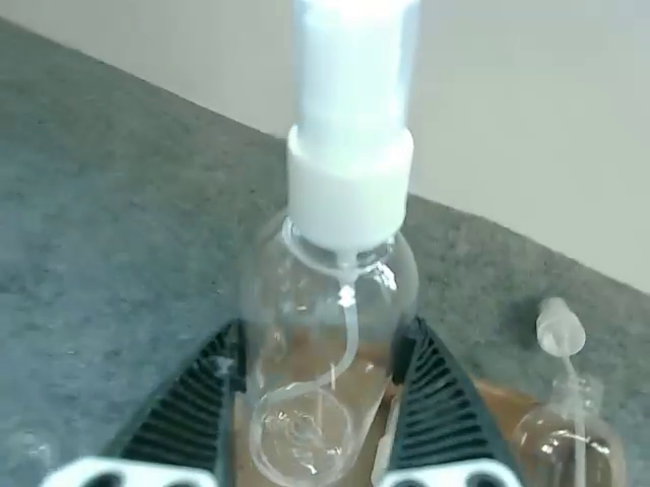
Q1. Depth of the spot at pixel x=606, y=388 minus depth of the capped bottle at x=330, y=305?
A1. 6.0in

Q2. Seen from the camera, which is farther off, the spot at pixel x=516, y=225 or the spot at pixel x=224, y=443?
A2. The spot at pixel x=516, y=225

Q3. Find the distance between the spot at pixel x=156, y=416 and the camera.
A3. 3.3in

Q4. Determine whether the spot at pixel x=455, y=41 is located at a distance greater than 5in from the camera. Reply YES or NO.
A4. YES

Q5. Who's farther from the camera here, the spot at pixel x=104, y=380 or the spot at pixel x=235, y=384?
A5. The spot at pixel x=104, y=380

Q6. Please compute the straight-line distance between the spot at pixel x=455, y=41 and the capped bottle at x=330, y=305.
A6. 9.1in

